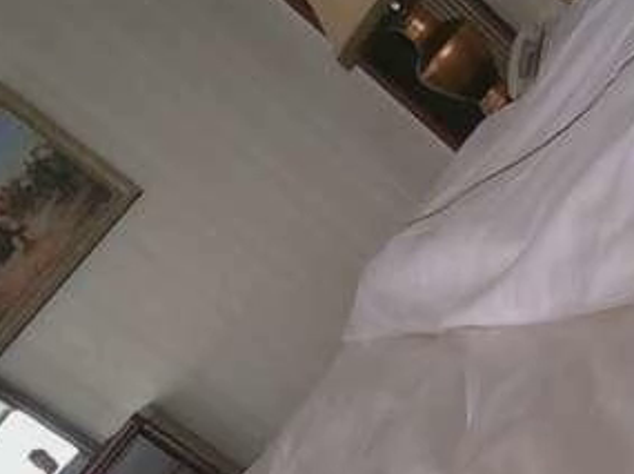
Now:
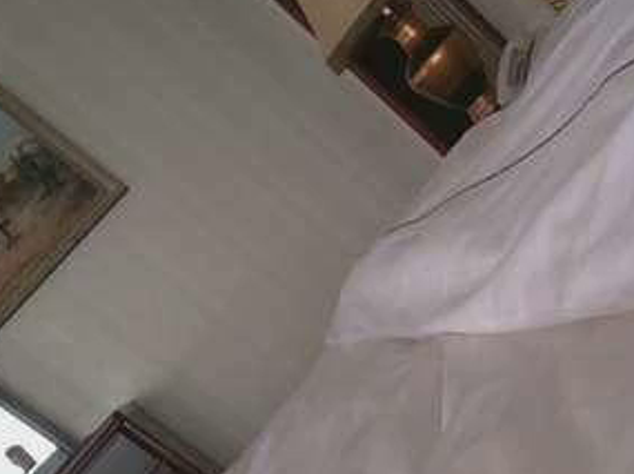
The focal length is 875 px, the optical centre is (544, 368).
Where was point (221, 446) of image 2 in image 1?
[241, 446]
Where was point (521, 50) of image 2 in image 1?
[532, 40]
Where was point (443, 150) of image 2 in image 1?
[456, 145]
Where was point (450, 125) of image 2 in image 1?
[462, 120]
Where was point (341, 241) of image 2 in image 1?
[355, 238]
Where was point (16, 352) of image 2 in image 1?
[36, 357]
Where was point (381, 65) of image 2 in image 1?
[392, 61]
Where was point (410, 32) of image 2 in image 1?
[419, 26]
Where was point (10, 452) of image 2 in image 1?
[32, 456]
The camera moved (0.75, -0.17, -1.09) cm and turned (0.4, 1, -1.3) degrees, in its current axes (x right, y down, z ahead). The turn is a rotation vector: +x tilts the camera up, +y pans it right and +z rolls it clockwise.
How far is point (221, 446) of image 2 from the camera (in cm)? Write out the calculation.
Match in image 1: (241, 446)
Lens distortion: small
Corrected for the turn = (241, 446) rotated by (-0.4, -1, 1.3) degrees = (222, 446)
Parallax in x = 222 - 221 = 1 px, too small to triangulate
Depth by eye: about 335.0 cm
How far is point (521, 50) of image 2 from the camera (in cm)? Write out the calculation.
Match in image 1: (532, 40)
Lens distortion: small
Corrected for the turn = (532, 40) rotated by (-0.4, -1, 1.3) degrees = (524, 46)
Parallax in y = 46 - 50 = -4 px, too small to triangulate
Depth by eye: about 206.6 cm
